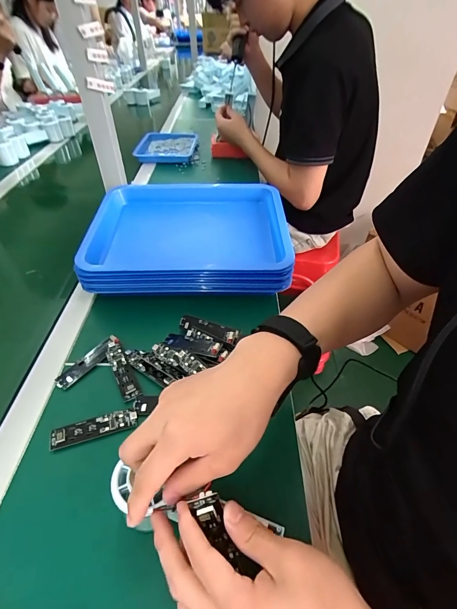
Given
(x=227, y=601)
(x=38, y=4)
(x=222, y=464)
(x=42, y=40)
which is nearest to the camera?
(x=227, y=601)

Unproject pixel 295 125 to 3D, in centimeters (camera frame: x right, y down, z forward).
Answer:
(15.4, -41.4, 75.2)

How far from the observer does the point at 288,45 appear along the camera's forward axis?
778 millimetres

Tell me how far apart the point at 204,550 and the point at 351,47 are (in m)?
0.920

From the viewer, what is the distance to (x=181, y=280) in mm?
495

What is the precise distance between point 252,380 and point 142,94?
5.260 ft

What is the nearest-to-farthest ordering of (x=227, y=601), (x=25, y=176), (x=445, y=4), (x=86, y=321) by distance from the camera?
(x=227, y=601), (x=86, y=321), (x=25, y=176), (x=445, y=4)

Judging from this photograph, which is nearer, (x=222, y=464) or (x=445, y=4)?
(x=222, y=464)

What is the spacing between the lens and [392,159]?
4.716 feet

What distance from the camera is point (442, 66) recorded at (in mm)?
1199

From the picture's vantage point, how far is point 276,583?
20.4 cm

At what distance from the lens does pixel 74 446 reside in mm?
354

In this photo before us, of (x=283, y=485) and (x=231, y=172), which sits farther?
(x=231, y=172)

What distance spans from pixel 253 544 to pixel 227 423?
8.3 centimetres

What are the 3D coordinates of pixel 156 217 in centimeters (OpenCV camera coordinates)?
(-14.2, -17.2, 64.4)

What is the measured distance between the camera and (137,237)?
0.634 metres

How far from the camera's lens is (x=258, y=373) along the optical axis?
0.891ft

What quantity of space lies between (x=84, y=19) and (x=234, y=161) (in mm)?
519

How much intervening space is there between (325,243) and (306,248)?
72 mm

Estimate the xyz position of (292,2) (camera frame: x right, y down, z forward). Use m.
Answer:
(0.139, -0.656, 0.707)

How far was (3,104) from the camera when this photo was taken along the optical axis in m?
1.310

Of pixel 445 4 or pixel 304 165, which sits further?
pixel 445 4

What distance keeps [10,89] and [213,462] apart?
5.684 ft
